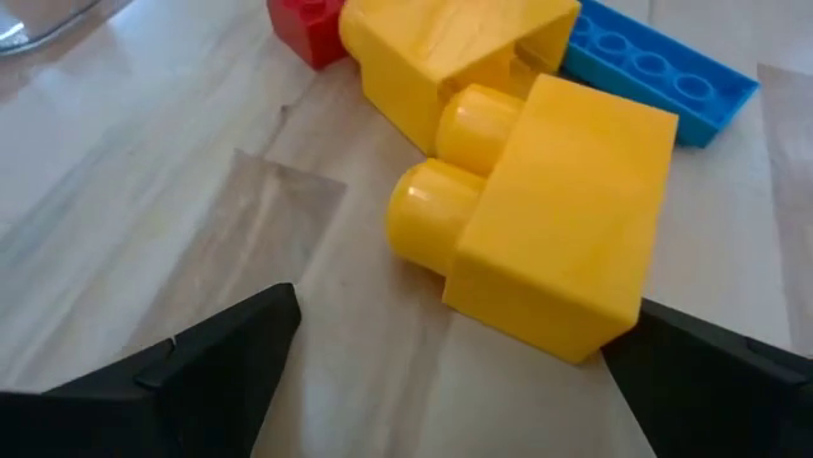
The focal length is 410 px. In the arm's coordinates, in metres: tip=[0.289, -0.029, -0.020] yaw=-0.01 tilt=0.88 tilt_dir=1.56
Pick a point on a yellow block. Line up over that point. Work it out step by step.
Yellow block: at (543, 258)
Where the gripper would land: (447, 304)
Gap right in the image ≈ 0.016 m
Gap up in the image ≈ -0.004 m
Image right, in the arm's axes = (cos(yaw), sin(yaw)) = (cos(-0.01), sin(-0.01)) = (1.000, -0.010)
Image up, in the arm's axes = (-sin(yaw), cos(yaw)) = (0.010, 1.000)
Move = gap right × image right + gap up × image up = 0.016 × (1.000, -0.010) + (-0.004) × (0.010, 1.000) = (0.016, -0.004) m
Target = tip + move = (0.289, -0.029) + (0.016, -0.004) = (0.305, -0.033) m
Distance to move = √(0.016² + (-0.004)²) = 0.016 m
Lined up to begin with (within 0.02 m)? 0.016 < 0.02, so yes
